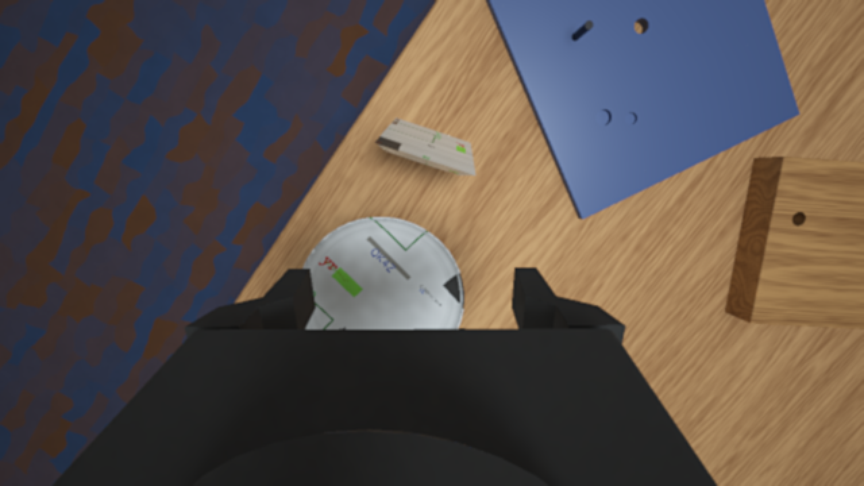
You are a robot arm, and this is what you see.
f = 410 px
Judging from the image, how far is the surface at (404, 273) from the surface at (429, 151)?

about 117 millimeters

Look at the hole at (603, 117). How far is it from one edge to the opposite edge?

about 12 millimeters

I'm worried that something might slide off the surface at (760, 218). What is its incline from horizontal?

about 90°

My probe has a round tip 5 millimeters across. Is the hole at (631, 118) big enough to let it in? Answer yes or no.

yes

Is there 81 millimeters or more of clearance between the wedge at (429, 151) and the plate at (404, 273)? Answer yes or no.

no

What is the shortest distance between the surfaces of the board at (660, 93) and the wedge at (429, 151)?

about 55 millimeters

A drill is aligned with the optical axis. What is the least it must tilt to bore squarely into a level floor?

about 10°

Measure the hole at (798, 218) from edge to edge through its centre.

about 11 millimeters

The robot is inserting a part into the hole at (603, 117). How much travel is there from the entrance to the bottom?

about 5 millimeters

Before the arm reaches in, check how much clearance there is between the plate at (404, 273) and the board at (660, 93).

about 107 millimeters

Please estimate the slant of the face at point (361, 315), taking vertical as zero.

about 90°

